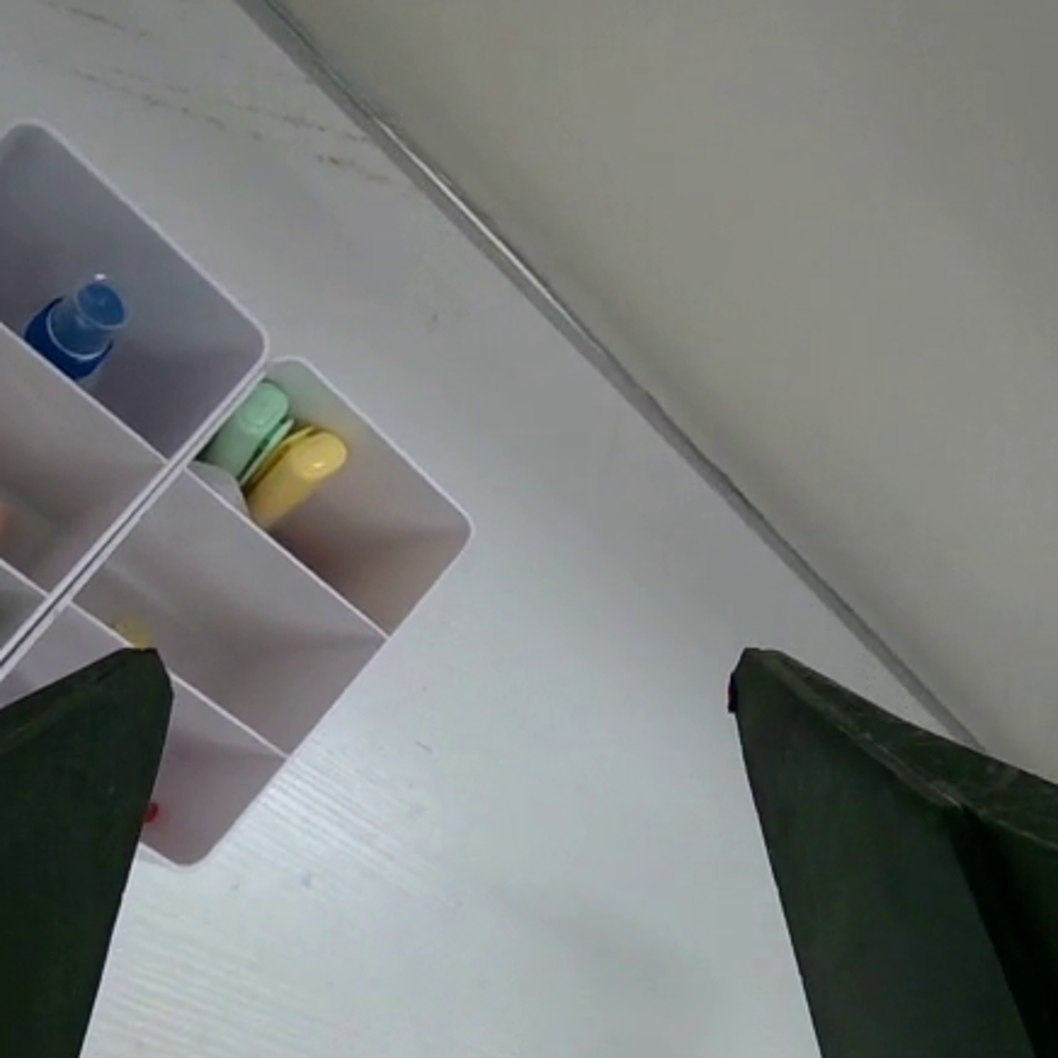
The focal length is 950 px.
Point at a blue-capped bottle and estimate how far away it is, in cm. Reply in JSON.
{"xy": [74, 331], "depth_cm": 28.2}
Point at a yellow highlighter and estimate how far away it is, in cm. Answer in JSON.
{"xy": [311, 454], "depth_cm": 32.7}
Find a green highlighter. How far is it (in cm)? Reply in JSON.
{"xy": [256, 418], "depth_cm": 31.5}
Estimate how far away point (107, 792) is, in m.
0.126
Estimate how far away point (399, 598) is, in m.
0.353
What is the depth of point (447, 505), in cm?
34.4
